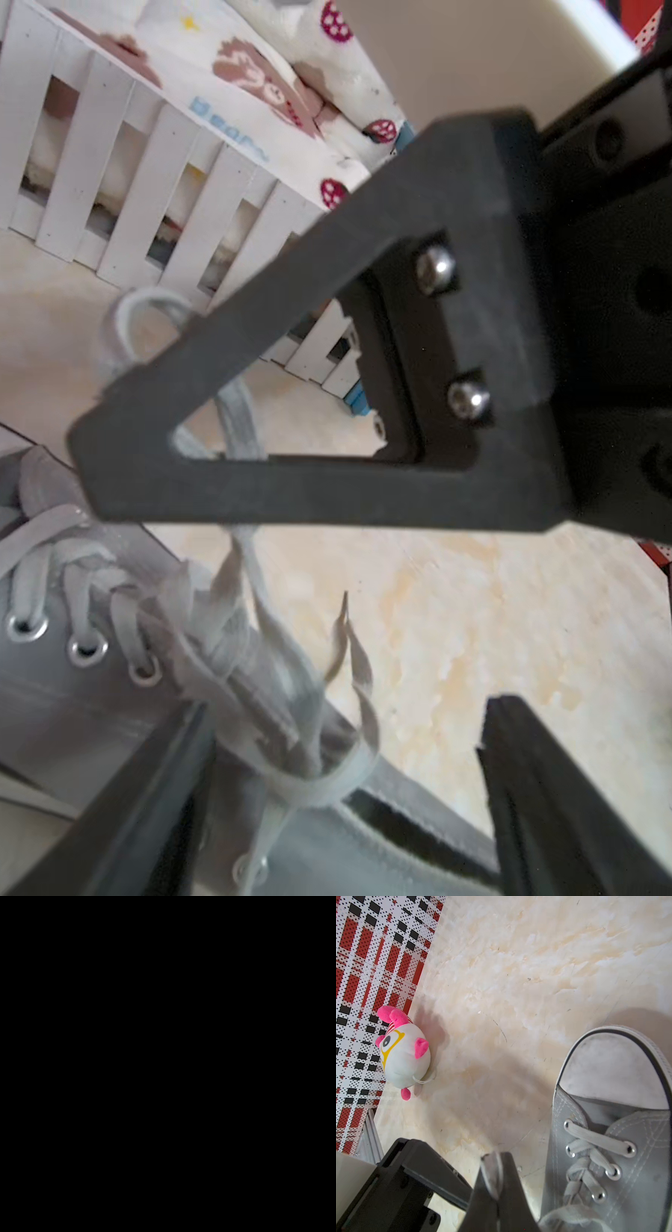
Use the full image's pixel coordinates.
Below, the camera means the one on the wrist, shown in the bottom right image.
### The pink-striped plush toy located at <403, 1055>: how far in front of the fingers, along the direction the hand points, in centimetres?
24.8 cm more.

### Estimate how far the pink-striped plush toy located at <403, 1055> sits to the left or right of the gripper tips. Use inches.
6.7 in left.

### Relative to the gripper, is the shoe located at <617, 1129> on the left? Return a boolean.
False

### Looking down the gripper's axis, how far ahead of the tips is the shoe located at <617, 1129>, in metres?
0.028 m along the approach axis.

